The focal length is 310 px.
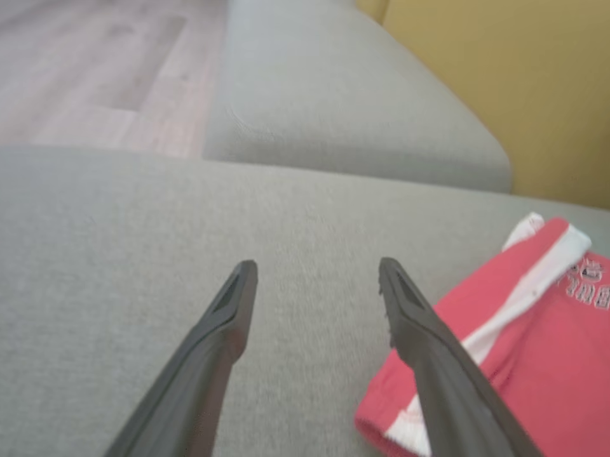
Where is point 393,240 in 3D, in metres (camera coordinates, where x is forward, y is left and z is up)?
(0.271, -0.078, -0.010)

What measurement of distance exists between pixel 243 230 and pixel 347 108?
1.156 ft

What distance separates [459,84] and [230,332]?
3.066 feet

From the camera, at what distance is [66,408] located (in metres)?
0.14

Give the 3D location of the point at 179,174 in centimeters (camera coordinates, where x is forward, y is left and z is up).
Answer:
(29.4, 11.6, 5.0)

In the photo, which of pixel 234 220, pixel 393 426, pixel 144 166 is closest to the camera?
pixel 393 426

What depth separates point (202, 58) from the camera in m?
1.48

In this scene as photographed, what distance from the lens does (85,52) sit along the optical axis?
1.27 metres

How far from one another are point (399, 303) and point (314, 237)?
174mm

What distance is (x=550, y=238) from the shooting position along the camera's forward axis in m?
0.27

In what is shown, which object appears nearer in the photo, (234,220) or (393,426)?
(393,426)

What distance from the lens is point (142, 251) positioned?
21.5cm

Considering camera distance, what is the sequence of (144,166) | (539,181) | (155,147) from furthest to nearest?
(155,147) > (539,181) > (144,166)

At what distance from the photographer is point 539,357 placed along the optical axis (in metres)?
0.18

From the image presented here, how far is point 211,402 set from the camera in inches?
2.52

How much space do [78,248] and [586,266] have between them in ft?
1.34

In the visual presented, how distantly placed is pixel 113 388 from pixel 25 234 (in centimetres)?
13.6

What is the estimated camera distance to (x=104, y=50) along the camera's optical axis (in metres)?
1.32

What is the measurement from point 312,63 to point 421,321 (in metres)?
0.63

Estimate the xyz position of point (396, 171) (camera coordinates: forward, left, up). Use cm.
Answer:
(50.7, -15.0, 9.3)

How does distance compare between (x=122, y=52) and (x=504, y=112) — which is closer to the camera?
(x=504, y=112)

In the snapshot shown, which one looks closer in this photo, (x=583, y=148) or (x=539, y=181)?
(x=583, y=148)

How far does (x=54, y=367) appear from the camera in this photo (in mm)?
154
